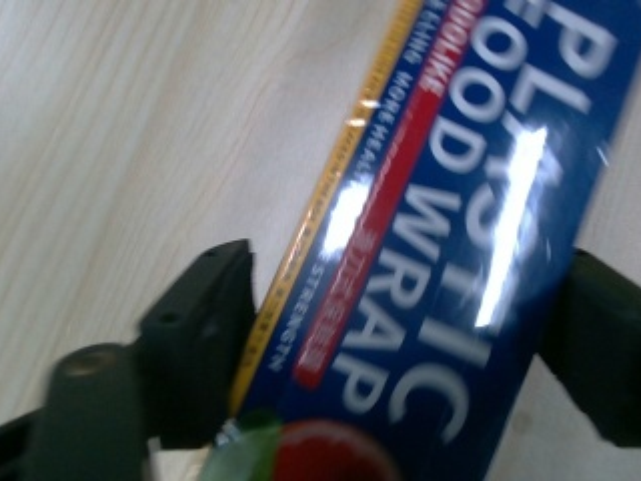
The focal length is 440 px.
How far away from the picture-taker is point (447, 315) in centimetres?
7.8

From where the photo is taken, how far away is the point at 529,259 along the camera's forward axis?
0.080 metres

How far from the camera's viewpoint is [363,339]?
0.078m

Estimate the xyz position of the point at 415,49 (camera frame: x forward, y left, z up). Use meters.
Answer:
(0.098, -0.022, 0.044)

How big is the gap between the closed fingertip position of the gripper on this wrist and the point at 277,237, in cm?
3.9

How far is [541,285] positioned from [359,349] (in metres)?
0.037

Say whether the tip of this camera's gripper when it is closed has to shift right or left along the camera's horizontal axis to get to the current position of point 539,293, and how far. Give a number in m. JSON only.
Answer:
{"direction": "right", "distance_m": 0.025}

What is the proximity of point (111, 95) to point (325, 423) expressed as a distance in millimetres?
126

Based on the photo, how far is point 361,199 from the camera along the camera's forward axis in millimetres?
80

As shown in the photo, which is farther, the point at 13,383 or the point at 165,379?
the point at 13,383

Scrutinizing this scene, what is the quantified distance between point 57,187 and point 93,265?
0.028 meters

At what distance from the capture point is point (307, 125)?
14.0cm

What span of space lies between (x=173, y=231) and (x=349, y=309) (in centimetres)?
8.1

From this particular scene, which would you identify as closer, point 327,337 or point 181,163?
point 327,337

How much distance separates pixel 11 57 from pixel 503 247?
0.165 metres

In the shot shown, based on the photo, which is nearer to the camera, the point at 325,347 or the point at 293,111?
the point at 325,347

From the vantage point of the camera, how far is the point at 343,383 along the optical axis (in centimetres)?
7.8

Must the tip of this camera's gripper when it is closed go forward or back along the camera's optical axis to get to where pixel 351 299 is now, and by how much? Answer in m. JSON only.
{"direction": "back", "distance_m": 0.034}

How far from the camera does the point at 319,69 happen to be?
14.2 centimetres

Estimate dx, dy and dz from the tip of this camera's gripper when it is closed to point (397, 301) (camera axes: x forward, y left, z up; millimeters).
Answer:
(-34, 3, -4)

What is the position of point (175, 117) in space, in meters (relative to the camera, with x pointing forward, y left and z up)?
(0.143, 0.047, 0.040)

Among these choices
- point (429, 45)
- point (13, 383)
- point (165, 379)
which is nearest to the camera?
point (165, 379)

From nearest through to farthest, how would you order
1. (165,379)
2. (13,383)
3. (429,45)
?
(165,379)
(429,45)
(13,383)

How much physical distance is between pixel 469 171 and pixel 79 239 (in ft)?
0.397

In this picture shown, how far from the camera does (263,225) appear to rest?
137 millimetres

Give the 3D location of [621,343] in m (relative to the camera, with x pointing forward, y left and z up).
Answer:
(0.065, -0.048, -0.016)

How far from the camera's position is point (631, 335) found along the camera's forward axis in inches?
2.48
